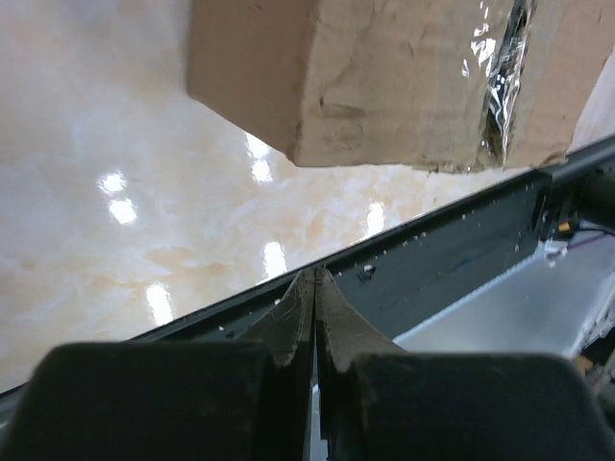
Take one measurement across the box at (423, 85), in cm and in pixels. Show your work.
Real size ≈ 19.1 cm
Endpoints: (188, 85), (593, 85)
Size in the image = 593 - 188 = 405 px
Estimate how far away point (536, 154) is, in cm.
17.7
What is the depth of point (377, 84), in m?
0.110
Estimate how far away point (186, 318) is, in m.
0.242
